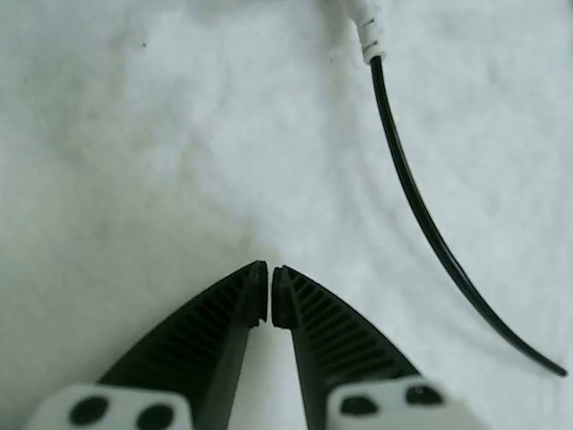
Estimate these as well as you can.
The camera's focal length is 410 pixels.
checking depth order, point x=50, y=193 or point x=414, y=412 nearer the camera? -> Closer: point x=414, y=412
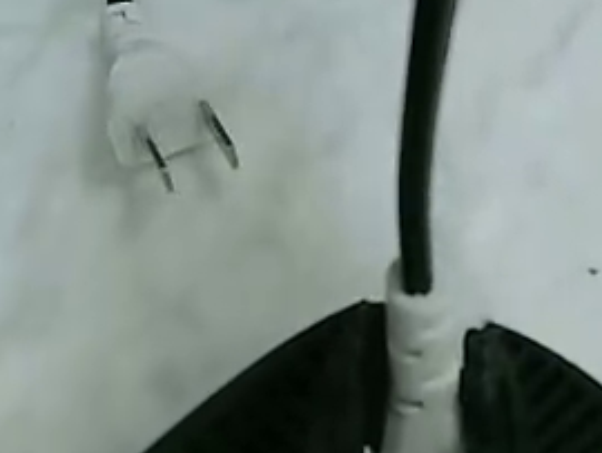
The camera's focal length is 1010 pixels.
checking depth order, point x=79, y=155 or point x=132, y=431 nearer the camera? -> Closer: point x=132, y=431
